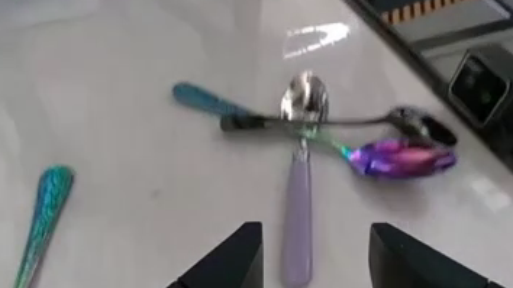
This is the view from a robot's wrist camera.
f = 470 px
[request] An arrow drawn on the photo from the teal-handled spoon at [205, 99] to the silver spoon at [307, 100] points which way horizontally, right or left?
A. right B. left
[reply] A
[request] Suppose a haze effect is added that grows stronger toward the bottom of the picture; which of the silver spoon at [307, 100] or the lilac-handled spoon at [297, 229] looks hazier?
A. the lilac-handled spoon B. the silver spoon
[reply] A
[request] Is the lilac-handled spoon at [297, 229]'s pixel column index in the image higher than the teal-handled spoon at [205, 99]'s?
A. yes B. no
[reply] A
